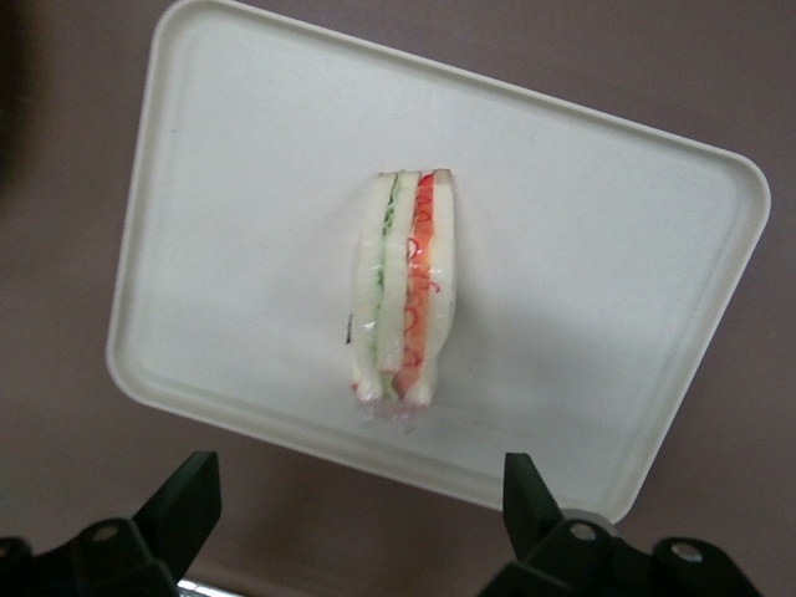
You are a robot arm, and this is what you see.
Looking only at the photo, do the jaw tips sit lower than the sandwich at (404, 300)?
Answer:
yes
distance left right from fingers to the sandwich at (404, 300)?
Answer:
0.6 inches to the right
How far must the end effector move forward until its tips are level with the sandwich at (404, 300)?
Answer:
3.4 inches
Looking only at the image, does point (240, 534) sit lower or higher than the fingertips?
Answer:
lower
